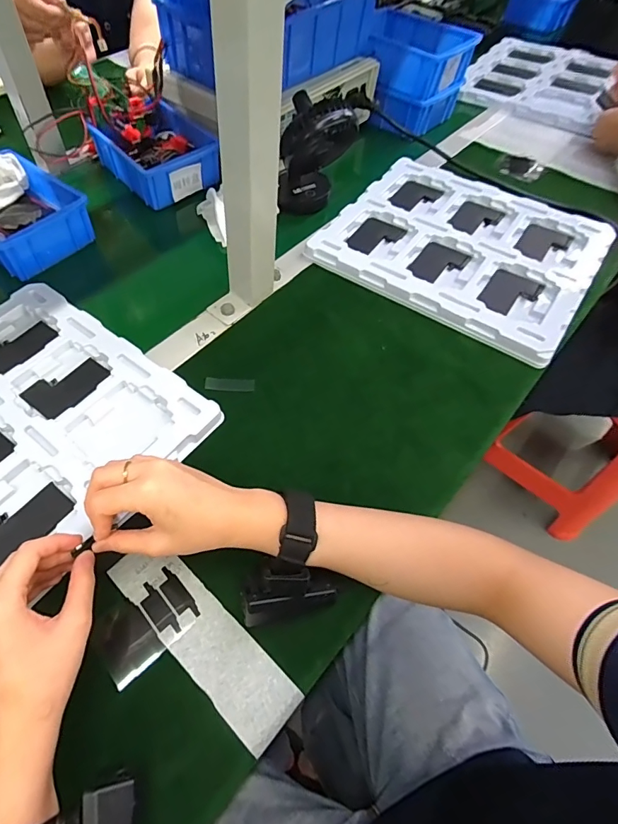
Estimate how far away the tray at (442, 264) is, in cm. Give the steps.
Edges: (316, 231), (560, 347)
Real span ≈ 35.1 cm
Apparent span = √((560 - 316)² + (347 - 231)²) = 270 px
Focal length ≈ 430 px
Distance from the camera = focal length × real span / apparent span = 430 × 35.1 / 270 = 55.9 cm
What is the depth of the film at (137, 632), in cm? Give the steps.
Edges: (103, 664), (186, 587)
Real span ≈ 8.8 cm
Apparent span = √((186 - 103)² + (664 - 587)²) = 113 px
Distance from the camera = focal length × real span / apparent span = 430 × 8.8 / 113 = 33.5 cm
